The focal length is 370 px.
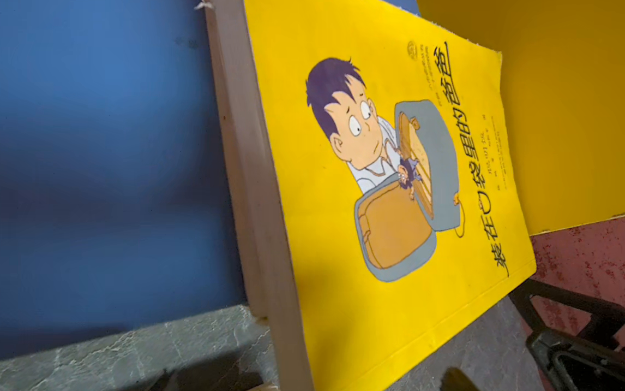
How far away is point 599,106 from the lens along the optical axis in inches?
8.78

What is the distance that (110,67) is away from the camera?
11.7 centimetres

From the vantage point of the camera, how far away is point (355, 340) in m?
0.123

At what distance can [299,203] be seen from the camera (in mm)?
117

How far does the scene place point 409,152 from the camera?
0.557ft

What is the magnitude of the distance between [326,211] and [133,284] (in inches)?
2.45

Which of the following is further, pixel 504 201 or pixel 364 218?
pixel 504 201

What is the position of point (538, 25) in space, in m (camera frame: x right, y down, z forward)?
(0.153, -0.108, 0.246)

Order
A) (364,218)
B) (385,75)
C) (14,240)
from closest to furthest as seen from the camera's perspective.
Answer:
(14,240) < (364,218) < (385,75)

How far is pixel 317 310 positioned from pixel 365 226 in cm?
3.7

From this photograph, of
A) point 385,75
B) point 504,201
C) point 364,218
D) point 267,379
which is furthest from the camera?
point 267,379

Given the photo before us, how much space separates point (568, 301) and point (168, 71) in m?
0.313

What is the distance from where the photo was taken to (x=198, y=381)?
252 mm

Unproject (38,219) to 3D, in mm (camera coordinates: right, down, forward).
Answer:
(-71, 6, 96)

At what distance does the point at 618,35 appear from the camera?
0.216 metres

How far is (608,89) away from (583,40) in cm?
3.3

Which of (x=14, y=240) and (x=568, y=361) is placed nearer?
(x=14, y=240)

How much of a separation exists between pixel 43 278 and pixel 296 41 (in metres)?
0.102

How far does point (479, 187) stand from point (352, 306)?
12.9 cm

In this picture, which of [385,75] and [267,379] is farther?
[267,379]

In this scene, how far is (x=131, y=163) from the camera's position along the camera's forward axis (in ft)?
0.375

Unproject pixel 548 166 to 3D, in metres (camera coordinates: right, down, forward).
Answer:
(0.156, -0.018, 0.243)

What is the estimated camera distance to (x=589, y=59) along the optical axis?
0.741 ft
